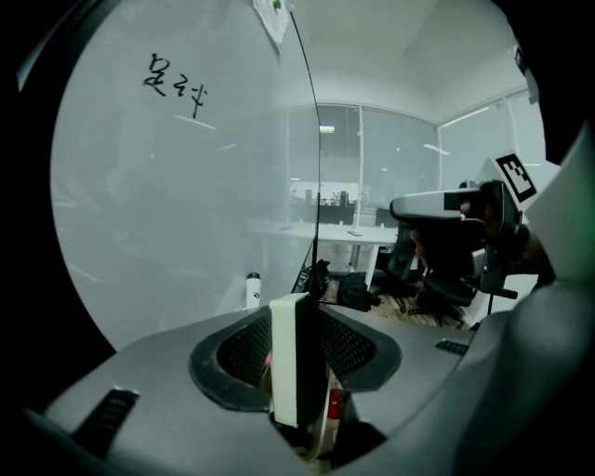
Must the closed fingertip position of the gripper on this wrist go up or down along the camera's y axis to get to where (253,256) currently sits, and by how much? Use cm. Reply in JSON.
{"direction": "up", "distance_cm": 3.3}

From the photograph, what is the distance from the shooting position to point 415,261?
3.845 feet

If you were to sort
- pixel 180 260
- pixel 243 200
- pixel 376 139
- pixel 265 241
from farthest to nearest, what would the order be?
pixel 376 139, pixel 265 241, pixel 243 200, pixel 180 260

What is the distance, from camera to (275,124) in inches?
7.34

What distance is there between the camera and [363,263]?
1950 mm

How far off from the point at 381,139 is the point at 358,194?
2.700 feet

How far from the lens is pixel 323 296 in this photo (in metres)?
1.709

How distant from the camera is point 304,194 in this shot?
503 millimetres

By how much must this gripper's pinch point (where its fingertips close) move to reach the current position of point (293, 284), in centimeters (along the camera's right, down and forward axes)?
(-1.3, 9.0, 32.1)

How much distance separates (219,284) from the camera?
109 mm

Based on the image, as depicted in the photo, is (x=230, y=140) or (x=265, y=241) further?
(x=265, y=241)

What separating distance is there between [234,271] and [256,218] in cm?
6.9

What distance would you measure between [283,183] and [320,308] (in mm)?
228

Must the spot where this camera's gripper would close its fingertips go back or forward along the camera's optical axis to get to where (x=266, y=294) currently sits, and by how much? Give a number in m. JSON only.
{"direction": "forward", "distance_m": 0.103}

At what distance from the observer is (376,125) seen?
1.387m

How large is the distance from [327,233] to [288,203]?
132.7cm

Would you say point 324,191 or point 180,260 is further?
point 324,191

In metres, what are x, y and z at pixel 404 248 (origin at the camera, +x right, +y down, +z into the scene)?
(1.091, 0.091, 1.184)

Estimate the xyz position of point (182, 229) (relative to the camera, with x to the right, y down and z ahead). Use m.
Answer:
(-0.069, -0.006, 0.073)

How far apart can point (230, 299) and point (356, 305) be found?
60.16 inches

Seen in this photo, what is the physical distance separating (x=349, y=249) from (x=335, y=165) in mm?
1187

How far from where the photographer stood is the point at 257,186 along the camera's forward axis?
161 mm

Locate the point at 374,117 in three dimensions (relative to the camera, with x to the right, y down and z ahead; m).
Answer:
(1.040, -1.603, 1.347)

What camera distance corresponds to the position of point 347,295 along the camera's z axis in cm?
135.5

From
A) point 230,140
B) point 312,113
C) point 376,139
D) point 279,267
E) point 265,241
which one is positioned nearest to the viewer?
point 230,140

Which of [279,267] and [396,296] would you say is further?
[396,296]

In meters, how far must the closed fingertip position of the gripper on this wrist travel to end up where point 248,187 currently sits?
0.128
